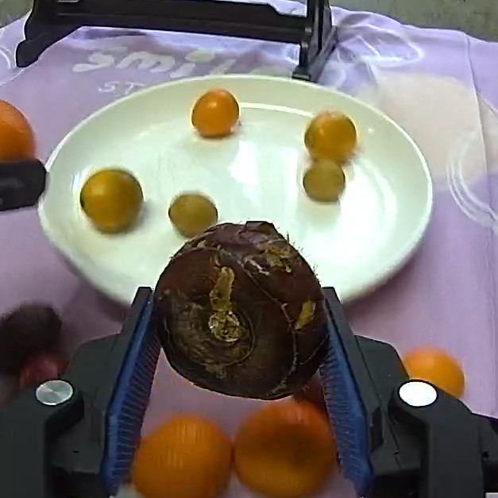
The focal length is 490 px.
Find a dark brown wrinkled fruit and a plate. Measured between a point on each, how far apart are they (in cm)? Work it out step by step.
Dark brown wrinkled fruit: pixel (239, 320), depth ≈ 9.8 cm
Plate: pixel (401, 208), depth ≈ 30.2 cm
Offset in the image plane ≈ 10.5 cm
Depth offset = 30.2 - 9.8 = 20.4 cm
Straight-line distance = sqrt(offset in the image plane^2 + depth offset^2) = sqrt(10.5^2 + 20.4^2) = 22.9 cm
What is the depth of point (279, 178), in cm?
35.0
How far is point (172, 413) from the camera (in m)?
0.214
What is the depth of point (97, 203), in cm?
28.7
